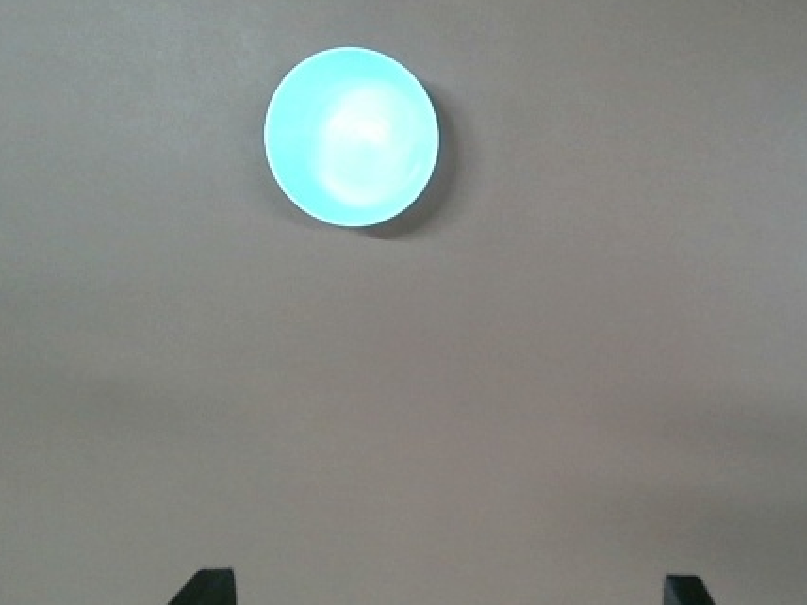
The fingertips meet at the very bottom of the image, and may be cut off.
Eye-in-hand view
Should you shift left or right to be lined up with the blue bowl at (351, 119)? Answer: left
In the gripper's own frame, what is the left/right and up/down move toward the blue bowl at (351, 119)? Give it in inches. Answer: left 3.8, then up 6.5
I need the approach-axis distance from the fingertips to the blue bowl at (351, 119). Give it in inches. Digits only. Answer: 15.4
